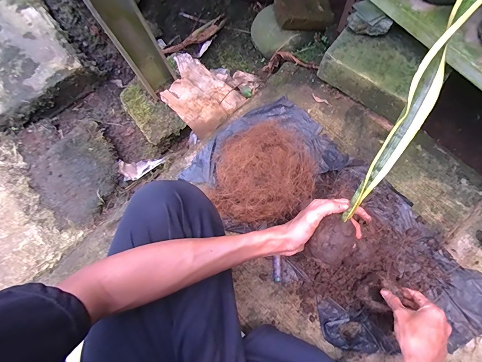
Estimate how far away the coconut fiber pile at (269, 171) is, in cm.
59.4
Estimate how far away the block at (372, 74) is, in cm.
70.1
